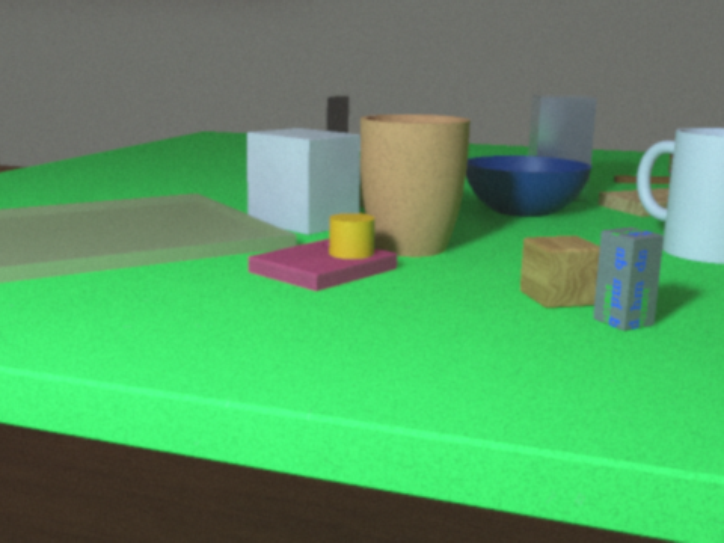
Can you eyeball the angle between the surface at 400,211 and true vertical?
Around 10 degrees.
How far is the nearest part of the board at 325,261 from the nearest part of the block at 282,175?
Around 6 centimetres.
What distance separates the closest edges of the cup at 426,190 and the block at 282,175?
Around 5 centimetres.
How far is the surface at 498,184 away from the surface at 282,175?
Around 19 centimetres.
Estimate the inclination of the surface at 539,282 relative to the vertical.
Around 0 degrees.
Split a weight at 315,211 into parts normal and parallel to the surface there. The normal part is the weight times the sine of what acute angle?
Around 0 degrees.
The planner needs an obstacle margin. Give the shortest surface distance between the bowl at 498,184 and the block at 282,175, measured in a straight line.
Around 11 centimetres.
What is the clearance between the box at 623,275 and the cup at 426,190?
Around 15 centimetres.
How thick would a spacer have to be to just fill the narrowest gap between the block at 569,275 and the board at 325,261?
Around 9 centimetres.
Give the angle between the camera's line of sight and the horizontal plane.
Around 15 degrees.
